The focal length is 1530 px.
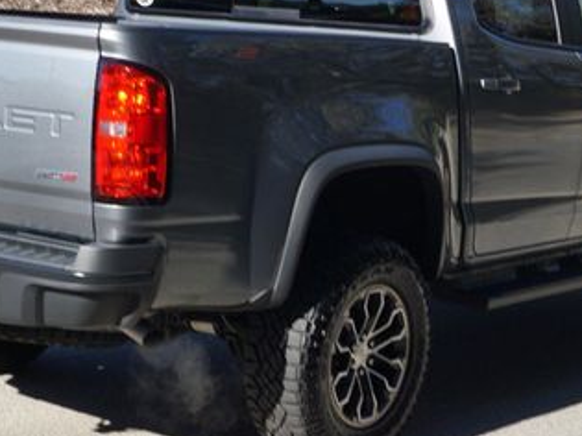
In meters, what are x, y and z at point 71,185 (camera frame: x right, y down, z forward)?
(-0.67, -0.10, 4.67)

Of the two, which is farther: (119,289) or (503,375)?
(503,375)

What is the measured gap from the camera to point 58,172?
15.4 ft

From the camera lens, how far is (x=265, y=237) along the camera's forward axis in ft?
16.5

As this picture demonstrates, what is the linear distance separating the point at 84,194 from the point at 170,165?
0.28 m

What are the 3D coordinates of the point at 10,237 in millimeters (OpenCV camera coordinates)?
(-883, 61, 4823)

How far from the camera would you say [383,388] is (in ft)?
18.5

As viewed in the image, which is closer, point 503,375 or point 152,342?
point 152,342

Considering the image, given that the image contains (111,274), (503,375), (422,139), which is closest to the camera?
(111,274)

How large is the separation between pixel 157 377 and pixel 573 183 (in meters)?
1.98

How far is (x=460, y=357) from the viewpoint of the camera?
7.24m

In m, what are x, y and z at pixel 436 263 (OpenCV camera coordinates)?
(0.56, 0.17, 5.92)

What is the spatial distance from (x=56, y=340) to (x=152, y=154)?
3.01 ft

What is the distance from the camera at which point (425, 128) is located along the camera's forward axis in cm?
564

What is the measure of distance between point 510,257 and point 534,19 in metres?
1.03

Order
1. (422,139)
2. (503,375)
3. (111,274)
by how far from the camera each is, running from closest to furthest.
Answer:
(111,274)
(422,139)
(503,375)

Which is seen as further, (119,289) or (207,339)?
(207,339)

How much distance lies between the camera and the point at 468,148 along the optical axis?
5.91m

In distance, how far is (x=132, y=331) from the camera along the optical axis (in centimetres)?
490

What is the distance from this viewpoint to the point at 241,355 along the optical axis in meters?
5.36

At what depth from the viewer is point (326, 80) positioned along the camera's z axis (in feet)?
17.0

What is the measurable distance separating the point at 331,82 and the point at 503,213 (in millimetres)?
1283

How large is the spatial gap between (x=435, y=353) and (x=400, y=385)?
1616mm
